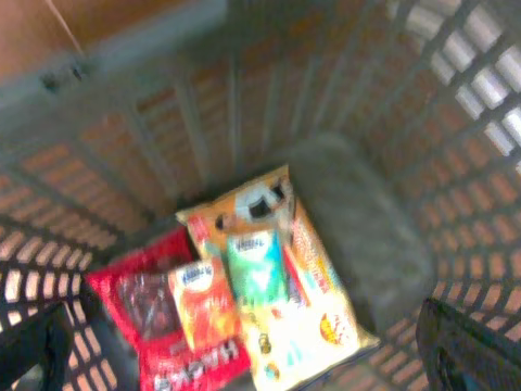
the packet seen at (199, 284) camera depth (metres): 0.347
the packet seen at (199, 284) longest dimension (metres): 0.083
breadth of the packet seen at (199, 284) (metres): 0.054
